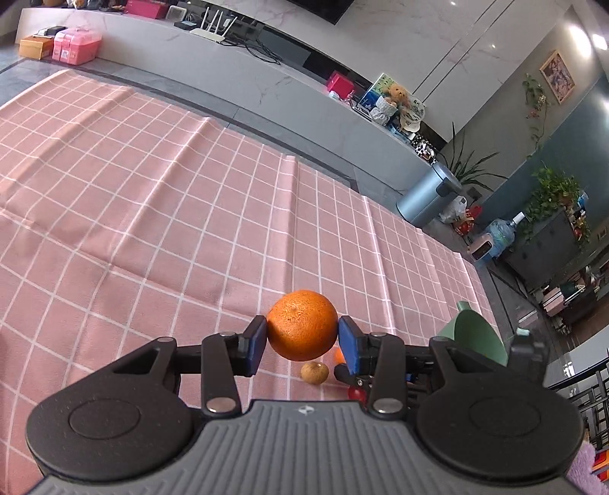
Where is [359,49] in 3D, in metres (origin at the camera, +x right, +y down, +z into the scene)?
(0.328, -1.268, 1.387)

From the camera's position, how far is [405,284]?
459mm

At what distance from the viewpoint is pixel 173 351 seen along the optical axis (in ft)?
0.280

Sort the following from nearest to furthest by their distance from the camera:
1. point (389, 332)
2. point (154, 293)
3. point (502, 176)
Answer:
1. point (154, 293)
2. point (389, 332)
3. point (502, 176)

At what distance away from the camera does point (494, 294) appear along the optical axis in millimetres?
1911

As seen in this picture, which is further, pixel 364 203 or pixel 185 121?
pixel 364 203

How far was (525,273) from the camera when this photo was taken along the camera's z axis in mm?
2523

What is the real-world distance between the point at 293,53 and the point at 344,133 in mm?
638

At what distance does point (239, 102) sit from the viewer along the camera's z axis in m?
1.429

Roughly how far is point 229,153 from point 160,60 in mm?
1403

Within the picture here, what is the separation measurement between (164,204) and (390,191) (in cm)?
174.9

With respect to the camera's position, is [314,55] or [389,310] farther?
[314,55]

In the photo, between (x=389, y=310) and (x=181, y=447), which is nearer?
(x=181, y=447)

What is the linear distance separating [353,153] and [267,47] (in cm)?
90.0

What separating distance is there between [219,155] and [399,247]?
1.188 feet

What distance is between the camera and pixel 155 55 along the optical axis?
1.139 m

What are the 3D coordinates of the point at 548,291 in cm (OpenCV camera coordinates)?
(338.6, 50.0, 284.3)

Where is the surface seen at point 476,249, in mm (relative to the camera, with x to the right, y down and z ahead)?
(1376, -48, 1993)

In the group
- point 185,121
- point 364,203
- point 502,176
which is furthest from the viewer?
point 502,176

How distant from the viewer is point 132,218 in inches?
10.09

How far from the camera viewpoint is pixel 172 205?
0.296 meters

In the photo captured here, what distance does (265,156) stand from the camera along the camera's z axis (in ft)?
1.518

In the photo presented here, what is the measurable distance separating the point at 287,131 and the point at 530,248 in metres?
2.574
